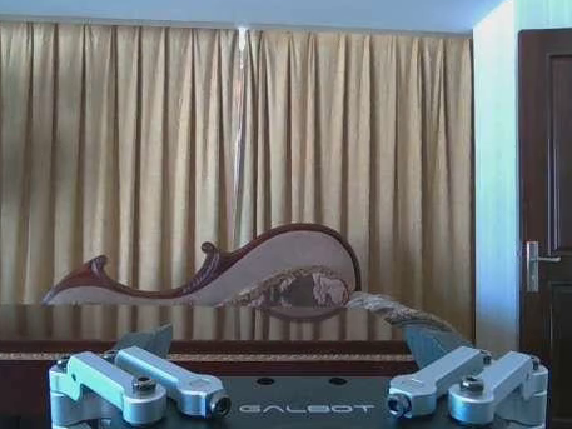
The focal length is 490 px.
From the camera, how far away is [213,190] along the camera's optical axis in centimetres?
308.3

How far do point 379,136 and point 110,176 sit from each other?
1.764 m

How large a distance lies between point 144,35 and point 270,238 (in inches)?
63.40

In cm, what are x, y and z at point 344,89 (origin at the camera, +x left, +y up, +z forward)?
(-38.7, 82.9, 327.1)

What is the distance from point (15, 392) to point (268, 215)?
2.322 meters

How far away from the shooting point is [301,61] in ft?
10.656

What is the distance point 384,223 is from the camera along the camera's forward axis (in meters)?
3.245

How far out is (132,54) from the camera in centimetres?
310.6

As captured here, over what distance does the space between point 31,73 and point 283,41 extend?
5.313ft

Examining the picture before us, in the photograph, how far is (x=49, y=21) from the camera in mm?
3052

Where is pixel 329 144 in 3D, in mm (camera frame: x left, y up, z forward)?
(-286, 460, 3245)

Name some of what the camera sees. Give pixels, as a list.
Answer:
- table (122, 325)

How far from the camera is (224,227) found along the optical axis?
3122mm

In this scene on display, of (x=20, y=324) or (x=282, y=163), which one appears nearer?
(x=20, y=324)

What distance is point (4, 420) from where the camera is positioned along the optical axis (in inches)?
52.15

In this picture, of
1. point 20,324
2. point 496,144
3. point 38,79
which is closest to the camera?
point 20,324

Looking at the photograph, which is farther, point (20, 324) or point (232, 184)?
point (232, 184)

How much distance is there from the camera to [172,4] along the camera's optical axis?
267.4cm
